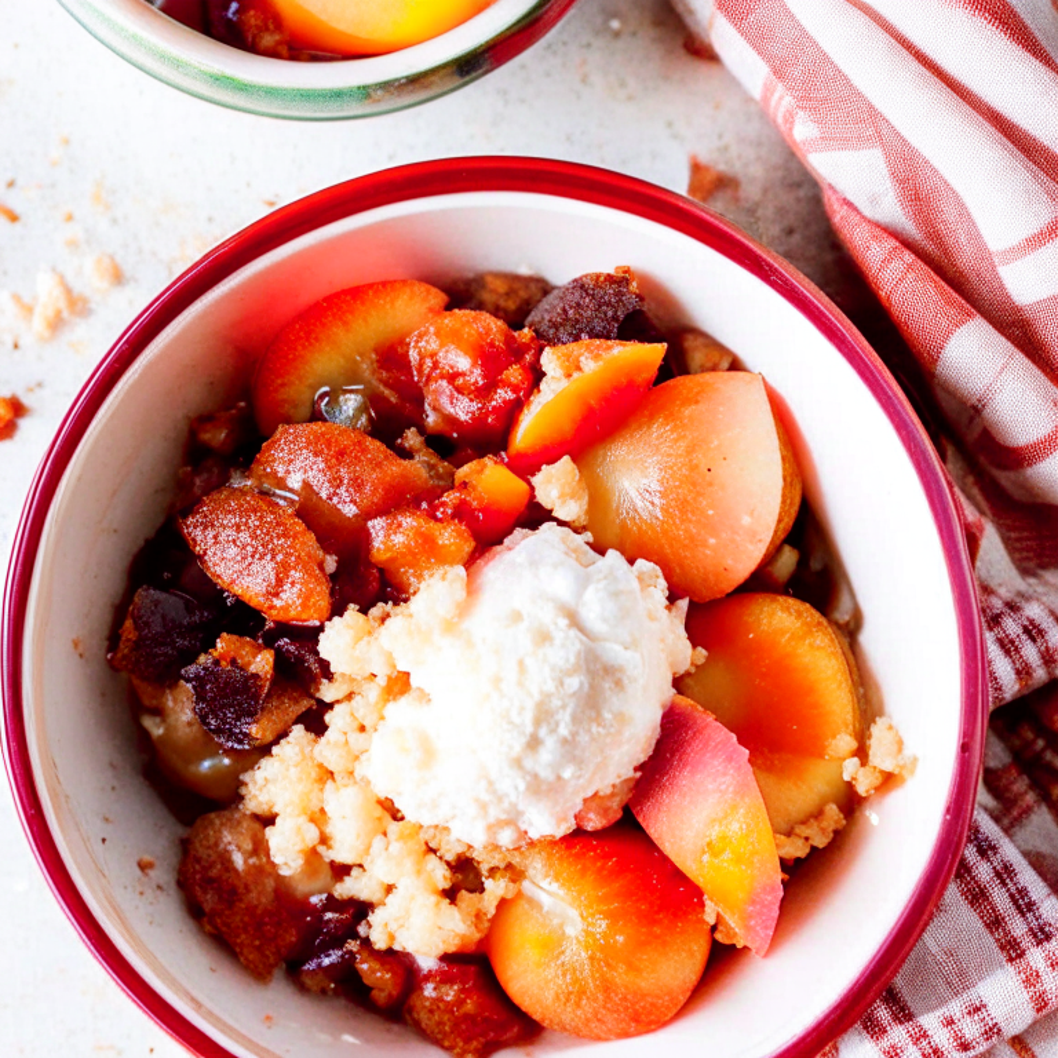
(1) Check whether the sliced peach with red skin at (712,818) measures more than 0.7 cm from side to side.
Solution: Yes.
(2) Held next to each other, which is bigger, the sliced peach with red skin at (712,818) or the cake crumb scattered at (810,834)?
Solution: sliced peach with red skin
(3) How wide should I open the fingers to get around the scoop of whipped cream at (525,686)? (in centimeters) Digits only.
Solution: 5.2
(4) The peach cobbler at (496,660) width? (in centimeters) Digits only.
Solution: 11.7
